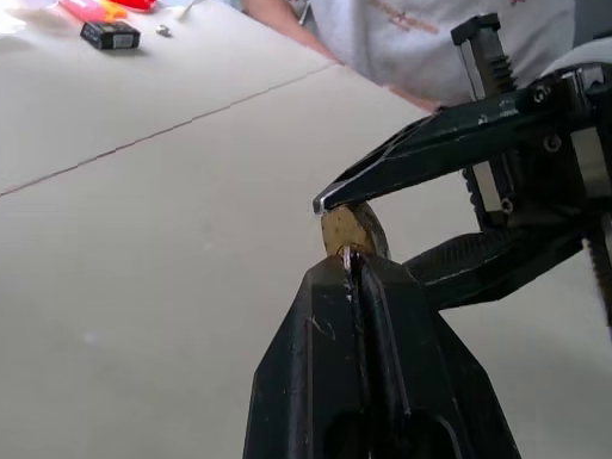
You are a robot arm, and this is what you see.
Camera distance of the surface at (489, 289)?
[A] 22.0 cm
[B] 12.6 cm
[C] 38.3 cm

B

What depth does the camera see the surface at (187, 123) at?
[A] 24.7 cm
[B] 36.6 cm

B

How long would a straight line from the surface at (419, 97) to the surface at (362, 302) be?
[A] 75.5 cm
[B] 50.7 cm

A

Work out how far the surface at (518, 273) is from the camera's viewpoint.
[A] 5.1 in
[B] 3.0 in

A

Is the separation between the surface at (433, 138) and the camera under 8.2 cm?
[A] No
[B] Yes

A

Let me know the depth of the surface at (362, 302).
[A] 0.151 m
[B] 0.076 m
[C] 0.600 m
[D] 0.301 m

B

